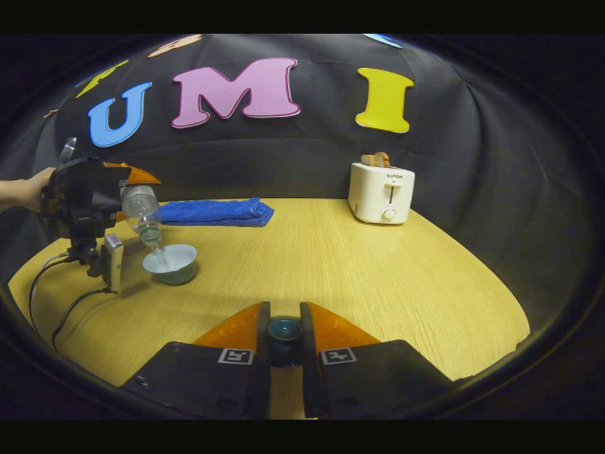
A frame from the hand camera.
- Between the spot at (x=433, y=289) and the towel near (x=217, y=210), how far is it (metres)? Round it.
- I'd say 0.50 m.
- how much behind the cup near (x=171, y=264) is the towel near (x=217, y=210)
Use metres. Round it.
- Roughly 0.22 m farther from the camera.
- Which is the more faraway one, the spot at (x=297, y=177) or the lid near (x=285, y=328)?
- The spot at (x=297, y=177) is deeper.
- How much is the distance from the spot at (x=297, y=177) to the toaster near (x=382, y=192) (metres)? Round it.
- About 0.30 m, straight-line.
